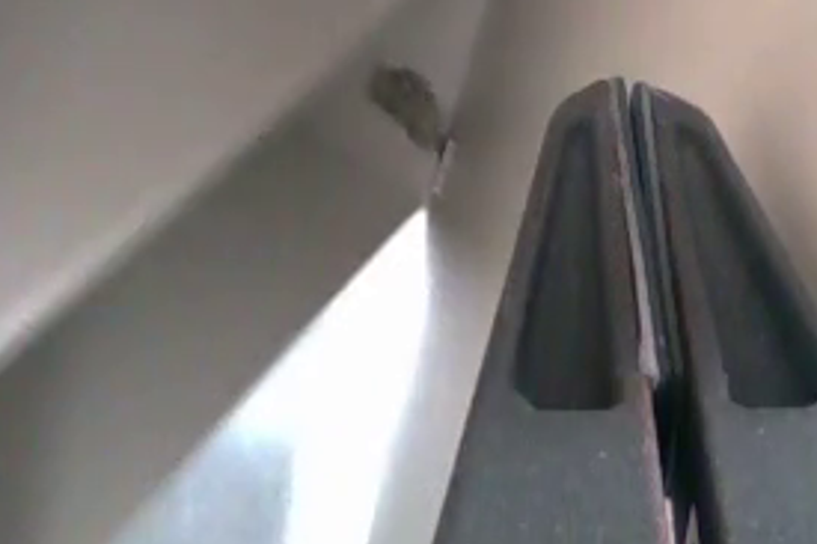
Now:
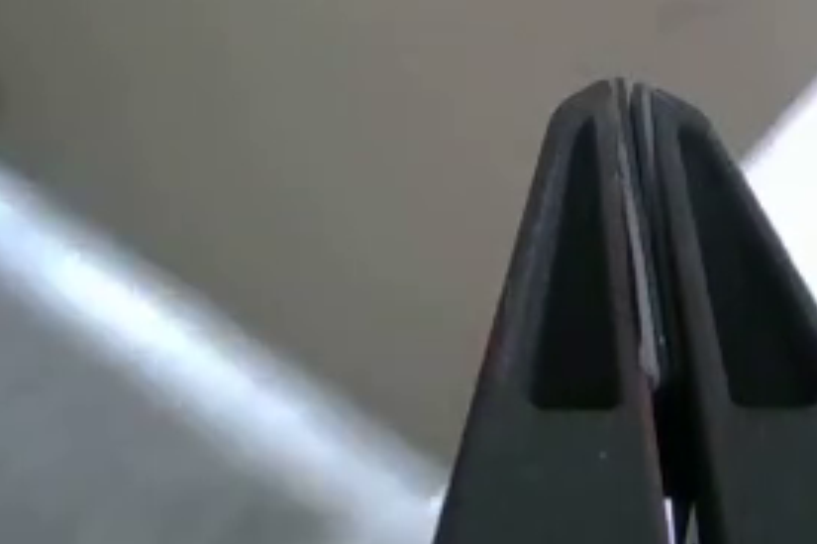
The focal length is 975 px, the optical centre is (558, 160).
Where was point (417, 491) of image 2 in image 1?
out of view
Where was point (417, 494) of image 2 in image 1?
out of view
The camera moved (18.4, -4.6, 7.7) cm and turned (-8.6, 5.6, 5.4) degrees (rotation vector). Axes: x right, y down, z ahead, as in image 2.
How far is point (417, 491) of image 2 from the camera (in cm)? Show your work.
Match in image 1: out of view, so can't triangulate
Estimated depth ≈ 76.1 cm
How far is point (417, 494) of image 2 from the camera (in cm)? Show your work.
Match in image 1: out of view, so can't triangulate
Estimated depth ≈ 76.2 cm
